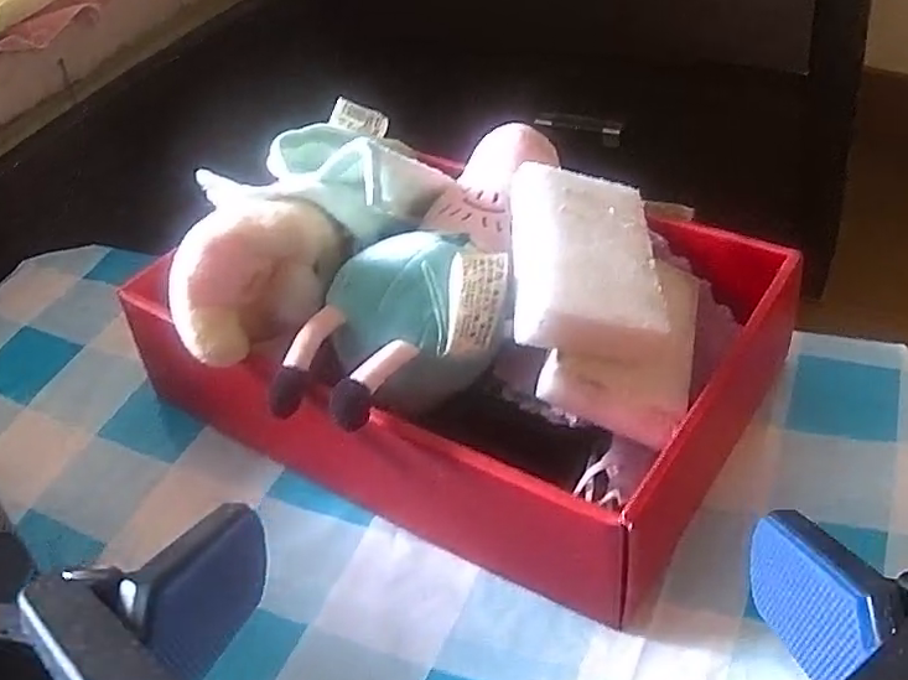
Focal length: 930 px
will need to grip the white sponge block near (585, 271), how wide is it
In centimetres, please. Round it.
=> ~6 cm
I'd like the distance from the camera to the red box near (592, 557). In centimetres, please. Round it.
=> ~32 cm
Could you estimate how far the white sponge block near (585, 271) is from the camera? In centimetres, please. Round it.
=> ~37 cm
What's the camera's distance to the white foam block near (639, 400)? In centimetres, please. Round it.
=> ~36 cm
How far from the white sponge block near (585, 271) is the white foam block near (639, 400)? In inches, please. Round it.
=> ~2 in
